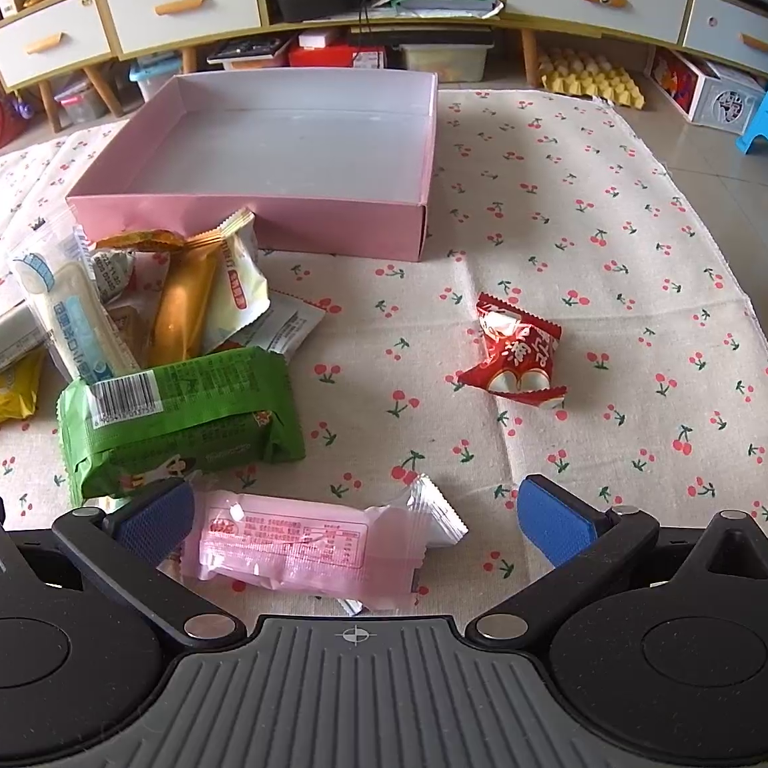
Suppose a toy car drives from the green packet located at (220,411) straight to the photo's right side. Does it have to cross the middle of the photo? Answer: Yes
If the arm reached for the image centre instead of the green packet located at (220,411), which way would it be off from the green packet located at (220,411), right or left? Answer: Right
